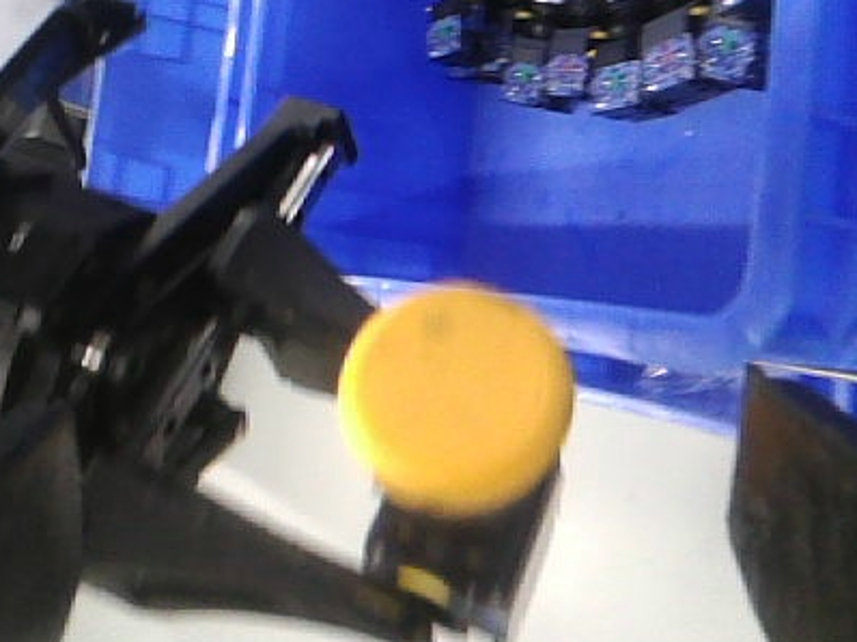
Operator: How far must the jaws travel forward to reach the level of the yellow button at (457, 382)? Give it in millimetres. A rough figure will do.
Robot: 52
Operator: Does the hand's line of travel pass the yellow button at (457, 382) at a distance of 50 millimetres or less?
Robot: Yes.
